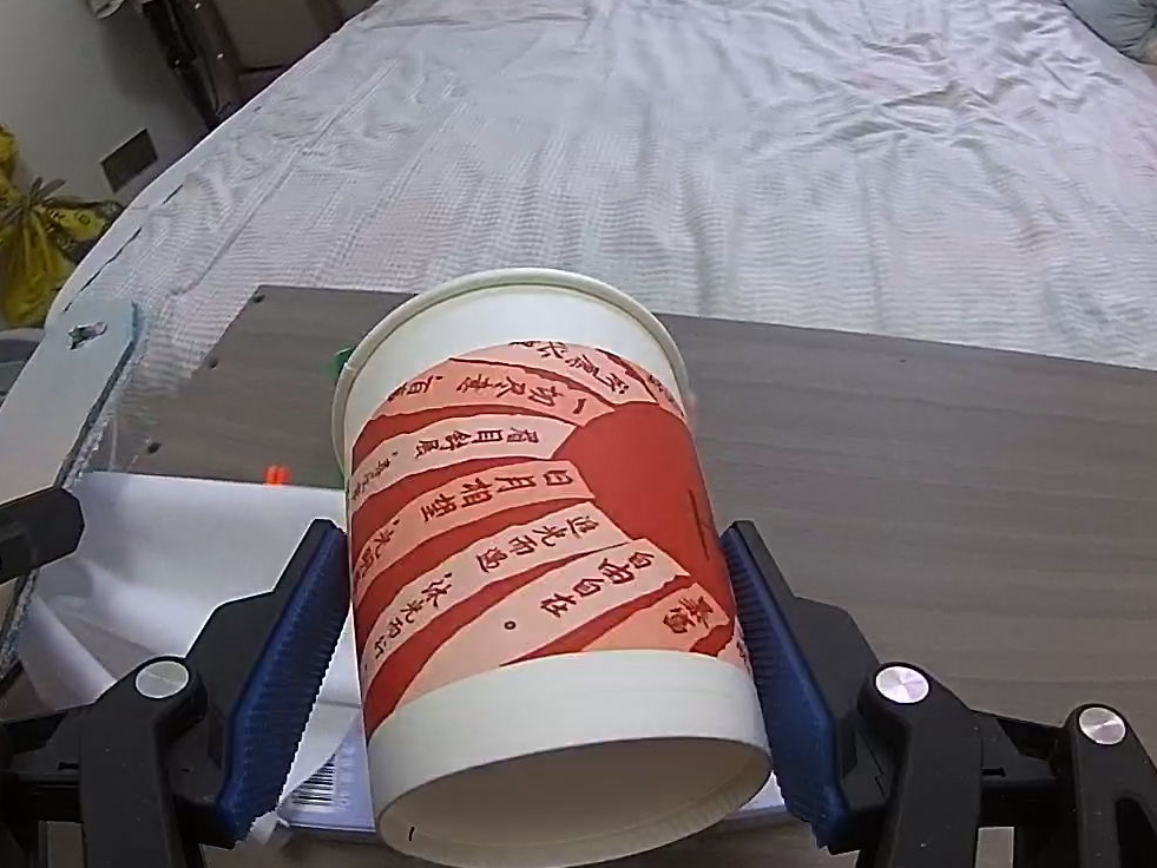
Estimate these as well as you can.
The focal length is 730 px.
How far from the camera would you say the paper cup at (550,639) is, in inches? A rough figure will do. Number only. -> 3
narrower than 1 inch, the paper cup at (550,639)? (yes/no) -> No
